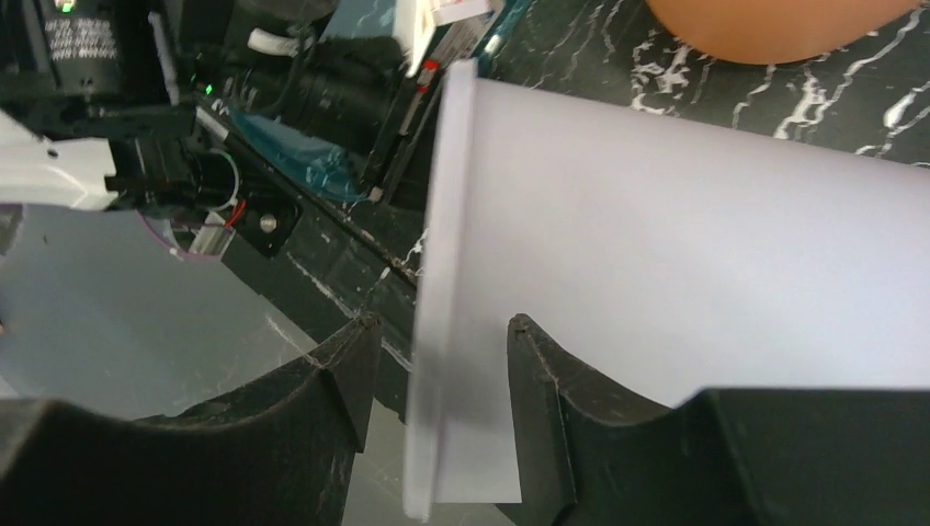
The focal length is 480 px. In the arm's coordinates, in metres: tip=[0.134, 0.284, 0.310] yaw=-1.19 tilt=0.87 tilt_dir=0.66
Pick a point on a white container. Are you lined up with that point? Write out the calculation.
White container: at (589, 208)
Where the gripper would land if lowered straight down: (452, 318)
Error right in the picture ≈ 0.043 m
Error up in the picture ≈ 0.038 m
Picture right, in the arm's axes = (cos(yaw), sin(yaw)) = (cos(-1.19), sin(-1.19)) = (0.372, -0.928)
Picture up, in the arm's axes = (-sin(yaw), cos(yaw)) = (0.928, 0.372)
Move = error right * picture right + error up * picture up = 0.043 * (0.372, -0.928) + 0.038 * (0.928, 0.372) = (0.051, -0.026) m
Goal = tip + move = (0.134, 0.284) + (0.051, -0.026) = (0.185, 0.258) m
Distance to move = sqrt(0.051^2 + (-0.026)^2) = 0.057 m
Lined up (within 0.02 m)? 0.057 >= 0.02, so no
